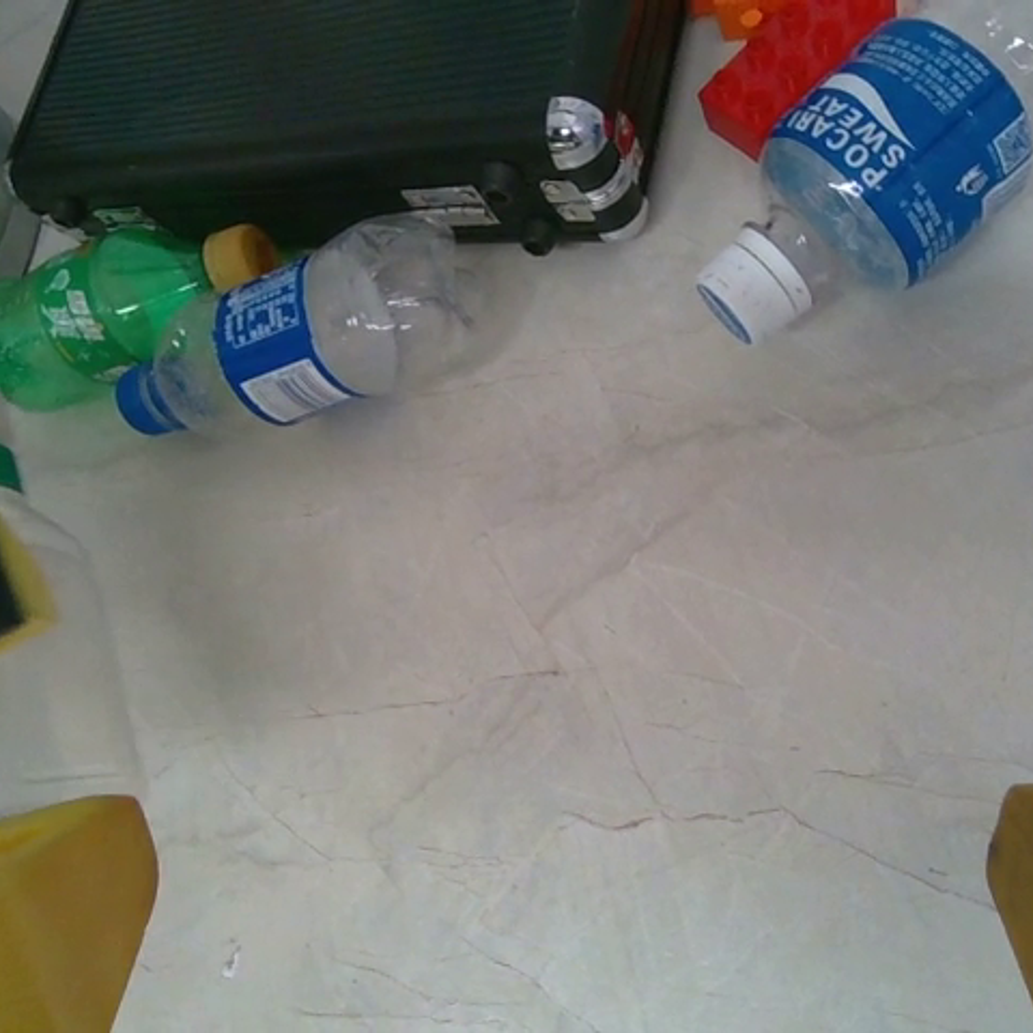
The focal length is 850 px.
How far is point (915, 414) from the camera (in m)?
0.259
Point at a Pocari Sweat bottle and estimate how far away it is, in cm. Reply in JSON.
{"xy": [892, 153], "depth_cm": 22.0}
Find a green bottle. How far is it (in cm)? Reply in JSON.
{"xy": [85, 326], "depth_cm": 34.5}
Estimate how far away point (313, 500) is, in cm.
34.2
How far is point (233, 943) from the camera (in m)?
0.301
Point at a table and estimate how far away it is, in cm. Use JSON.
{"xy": [696, 646], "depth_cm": 26.6}
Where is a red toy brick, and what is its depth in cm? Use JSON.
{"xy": [793, 54], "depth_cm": 28.8}
